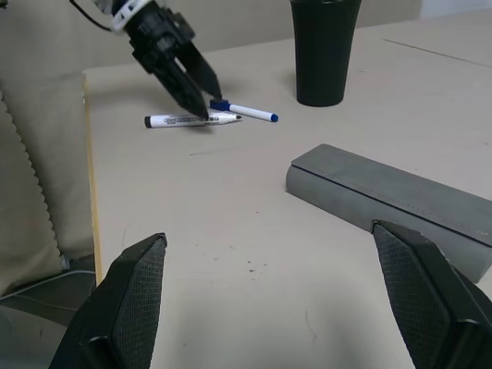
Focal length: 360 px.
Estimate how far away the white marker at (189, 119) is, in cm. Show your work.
Real span: about 10.8 cm
Opposite edges: (145, 122), (240, 117)
Span in pixels = sqrt((240 - 145)^2 + (122 - 117)^2) = 95 px
Distance = focal length * real span / span in pixels = 360 * 10.8 / 95 = 40.9 cm
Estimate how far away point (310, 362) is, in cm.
18.2
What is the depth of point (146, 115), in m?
0.445
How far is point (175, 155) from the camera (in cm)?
35.8
